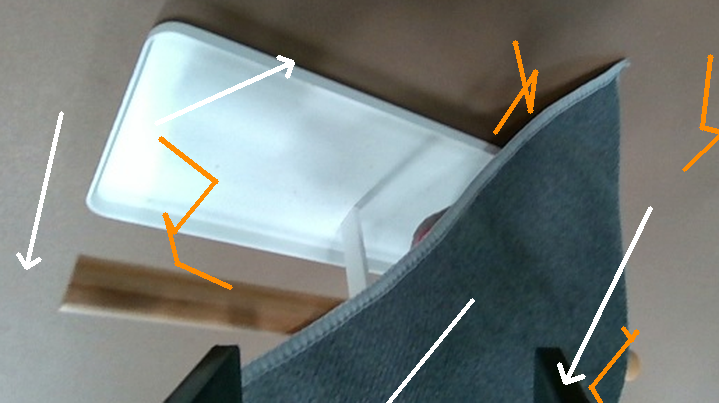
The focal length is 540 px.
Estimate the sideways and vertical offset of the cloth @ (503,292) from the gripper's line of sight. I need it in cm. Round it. 4 cm right, 1 cm up.
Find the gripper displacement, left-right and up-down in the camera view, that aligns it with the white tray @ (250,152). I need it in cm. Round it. 7 cm left, 6 cm up.
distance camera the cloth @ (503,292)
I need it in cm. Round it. About 21 cm.
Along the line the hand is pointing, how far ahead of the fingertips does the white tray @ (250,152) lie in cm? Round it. About 9 cm.
